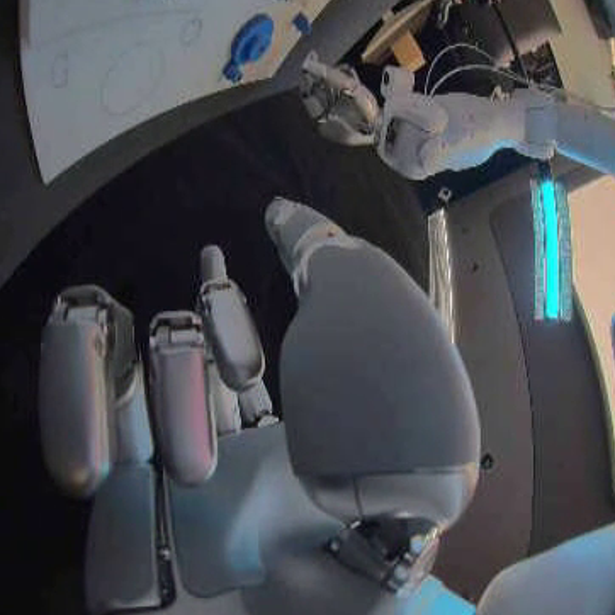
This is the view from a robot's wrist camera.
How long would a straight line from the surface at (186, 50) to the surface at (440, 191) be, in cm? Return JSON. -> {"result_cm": 283.2}
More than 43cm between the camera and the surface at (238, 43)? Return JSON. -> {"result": false}
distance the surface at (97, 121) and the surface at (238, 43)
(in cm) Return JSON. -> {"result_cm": 16.6}
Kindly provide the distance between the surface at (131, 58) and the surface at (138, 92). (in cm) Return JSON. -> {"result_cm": 4.2}
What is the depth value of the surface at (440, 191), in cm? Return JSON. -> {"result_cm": 228.5}
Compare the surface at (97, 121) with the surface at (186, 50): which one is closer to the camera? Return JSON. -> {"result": "surface at (97, 121)"}
